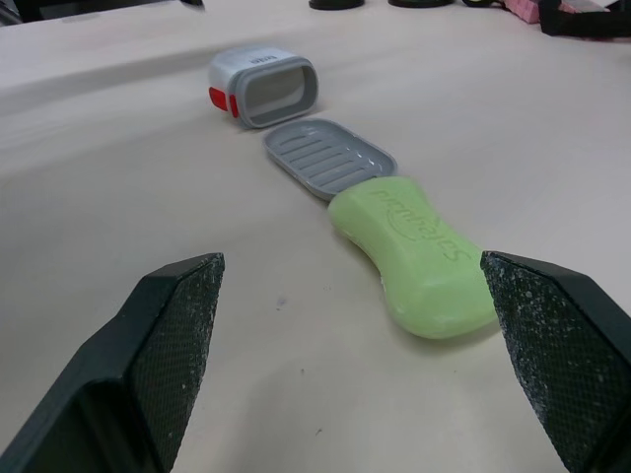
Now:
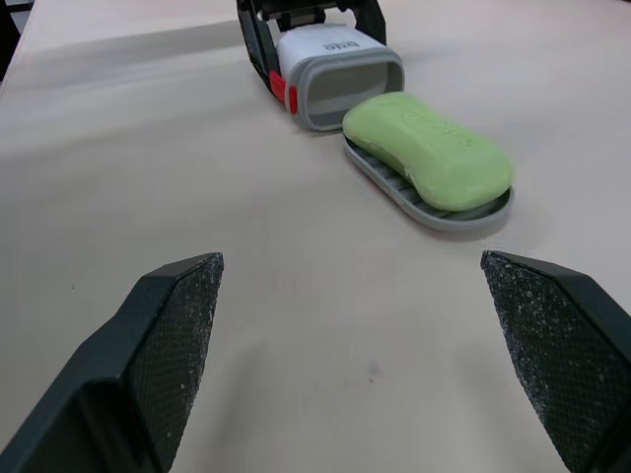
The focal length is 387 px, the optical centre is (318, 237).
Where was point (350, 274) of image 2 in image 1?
[269, 238]
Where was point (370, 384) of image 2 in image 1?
[283, 308]
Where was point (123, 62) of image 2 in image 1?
[71, 103]
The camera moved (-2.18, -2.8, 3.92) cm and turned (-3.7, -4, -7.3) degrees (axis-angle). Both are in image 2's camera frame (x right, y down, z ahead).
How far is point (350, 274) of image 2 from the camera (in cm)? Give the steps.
Same point in image 1: (269, 238)
Lens distortion: small
Corrected for the turn = (269, 238) rotated by (3.7, 4, 7.3) degrees = (298, 209)
Disparity in y = 209 - 274 = -65 px
Pixels from centre = 209 - 237 = -28 px
Depth = (focal length * move down - pixels from centre * move ahead) / disparity = (387 * (-2.8) - (-28) * 3.92) / (-65) = (-1083.6 - (-109.76)) / (-65) = -973.84 / (-65) = 15.0 cm
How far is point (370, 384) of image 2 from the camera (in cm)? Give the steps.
Same point in image 1: (283, 308)
Lens distortion: small
Corrected for the turn = (283, 308) rotated by (3.7, 4, 7.3) degrees = (303, 279)
Disparity in y = 279 - 384 = -105 px
Pixels from centre = 279 - 237 = 42 px
Depth = (focal length * move down - pixels from centre * move ahead) / disparity = (387 * (-2.8) - 42 * 3.92) / (-105) = (-1083.6 - 164.64) / (-105) = -1248.24 / (-105) = 11.9 cm
